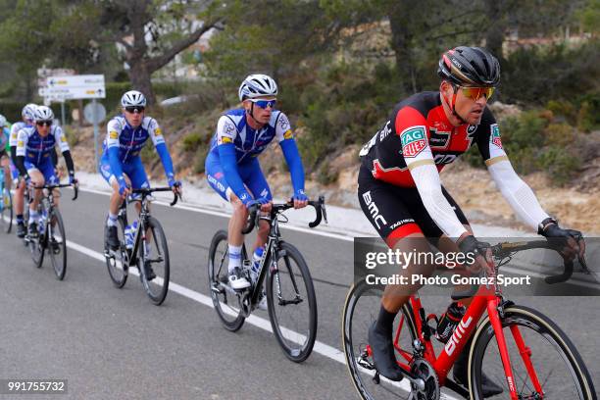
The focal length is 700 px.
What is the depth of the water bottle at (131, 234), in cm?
753.5
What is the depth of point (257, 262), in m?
5.711
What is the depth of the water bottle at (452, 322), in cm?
375.6
